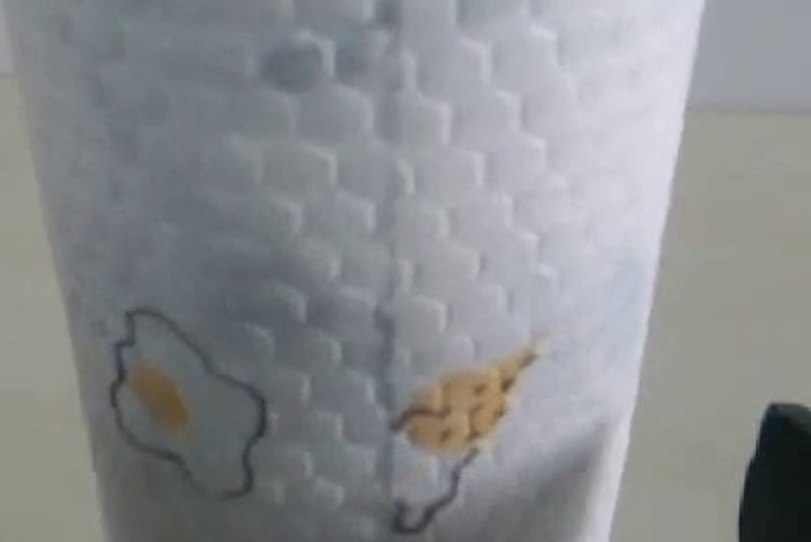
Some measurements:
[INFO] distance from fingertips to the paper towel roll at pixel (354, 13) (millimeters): 60
